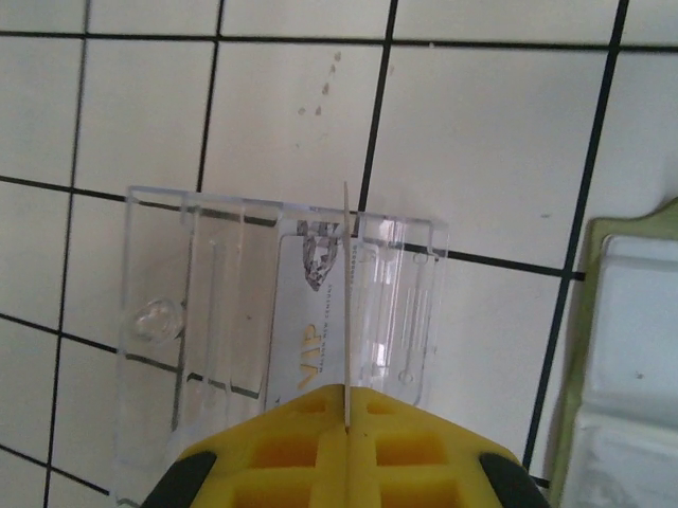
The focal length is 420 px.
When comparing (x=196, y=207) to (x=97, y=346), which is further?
(x=97, y=346)

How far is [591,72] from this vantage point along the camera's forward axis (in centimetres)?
18.1

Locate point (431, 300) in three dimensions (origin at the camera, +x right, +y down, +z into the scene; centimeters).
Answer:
(4.7, 2.2, 20.7)

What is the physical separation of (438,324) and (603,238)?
0.270 feet

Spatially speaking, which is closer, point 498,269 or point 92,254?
point 498,269

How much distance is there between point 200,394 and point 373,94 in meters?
0.20

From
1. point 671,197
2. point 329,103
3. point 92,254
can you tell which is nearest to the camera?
point 671,197

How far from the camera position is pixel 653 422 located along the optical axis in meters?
0.17

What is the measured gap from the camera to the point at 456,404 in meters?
0.21

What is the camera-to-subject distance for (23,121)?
287 mm

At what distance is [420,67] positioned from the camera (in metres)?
0.20

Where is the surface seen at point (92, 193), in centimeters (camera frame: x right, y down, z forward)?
(-16.0, -4.1, 27.2)

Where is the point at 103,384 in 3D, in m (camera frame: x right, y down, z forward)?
(-0.156, 0.086, 0.277)

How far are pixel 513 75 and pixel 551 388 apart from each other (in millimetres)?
146

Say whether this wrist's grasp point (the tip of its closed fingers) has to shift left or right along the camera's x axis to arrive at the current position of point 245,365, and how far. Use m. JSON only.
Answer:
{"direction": "left", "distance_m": 0.054}

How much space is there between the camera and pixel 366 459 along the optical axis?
6.2 cm

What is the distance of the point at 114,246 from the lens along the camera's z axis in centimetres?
26.8

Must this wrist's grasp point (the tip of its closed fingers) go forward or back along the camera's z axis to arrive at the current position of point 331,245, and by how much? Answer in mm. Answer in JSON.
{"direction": "forward", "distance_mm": 72}

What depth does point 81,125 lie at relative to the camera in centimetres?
27.2

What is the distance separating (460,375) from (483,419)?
0.078ft

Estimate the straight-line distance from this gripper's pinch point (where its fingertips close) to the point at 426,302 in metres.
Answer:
0.12

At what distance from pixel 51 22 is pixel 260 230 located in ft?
0.68

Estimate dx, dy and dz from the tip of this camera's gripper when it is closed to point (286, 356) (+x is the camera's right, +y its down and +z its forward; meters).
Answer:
(-0.020, 0.003, 0.061)

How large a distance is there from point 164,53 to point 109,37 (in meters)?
0.05

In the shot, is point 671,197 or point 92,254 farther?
point 92,254

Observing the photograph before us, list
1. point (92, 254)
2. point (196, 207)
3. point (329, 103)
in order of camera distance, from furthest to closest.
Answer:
1. point (92, 254)
2. point (196, 207)
3. point (329, 103)

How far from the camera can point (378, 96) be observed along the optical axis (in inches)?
8.30
